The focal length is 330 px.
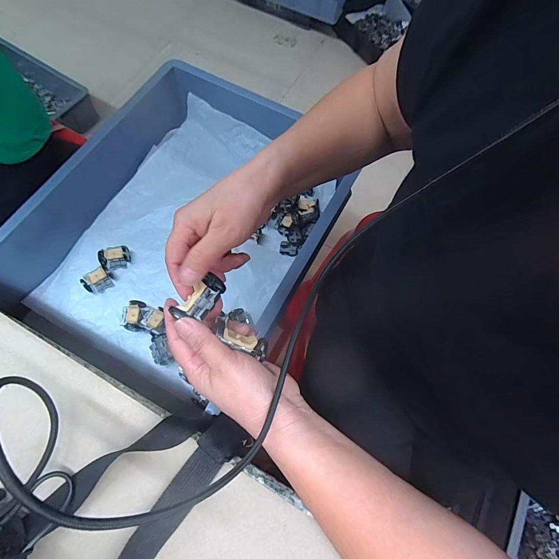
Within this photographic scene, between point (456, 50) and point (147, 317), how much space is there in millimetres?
509

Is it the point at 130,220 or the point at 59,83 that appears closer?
the point at 130,220

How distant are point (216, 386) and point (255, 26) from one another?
195.9 cm

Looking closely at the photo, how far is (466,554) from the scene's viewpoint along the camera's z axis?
0.631 feet

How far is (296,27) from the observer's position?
167.3 cm

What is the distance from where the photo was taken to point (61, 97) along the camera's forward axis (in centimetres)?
142.5

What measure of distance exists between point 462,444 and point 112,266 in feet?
1.952

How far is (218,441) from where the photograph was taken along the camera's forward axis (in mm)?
250

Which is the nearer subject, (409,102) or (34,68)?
(409,102)

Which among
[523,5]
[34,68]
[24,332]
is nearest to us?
[523,5]

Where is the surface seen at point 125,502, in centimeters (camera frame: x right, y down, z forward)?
(-11.7, 17.0, 23.0)

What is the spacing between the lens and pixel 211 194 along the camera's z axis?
0.272 metres

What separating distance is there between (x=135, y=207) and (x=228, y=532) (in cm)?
57.6

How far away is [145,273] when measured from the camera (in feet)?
1.950

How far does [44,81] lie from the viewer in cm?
143.0

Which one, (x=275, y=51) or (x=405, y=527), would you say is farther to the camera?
(x=275, y=51)

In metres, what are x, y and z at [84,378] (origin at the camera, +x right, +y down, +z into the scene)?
(-0.166, 0.085, 0.268)

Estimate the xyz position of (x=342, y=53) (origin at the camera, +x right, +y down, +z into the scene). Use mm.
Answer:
(297, -1058, 1678)

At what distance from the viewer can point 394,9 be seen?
174.7 cm

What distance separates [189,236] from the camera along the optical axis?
275 mm

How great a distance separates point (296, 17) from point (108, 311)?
5.701ft

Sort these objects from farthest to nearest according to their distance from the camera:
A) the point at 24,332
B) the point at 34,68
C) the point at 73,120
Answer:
the point at 34,68 → the point at 73,120 → the point at 24,332

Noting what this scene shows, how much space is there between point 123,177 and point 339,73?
1.433 metres
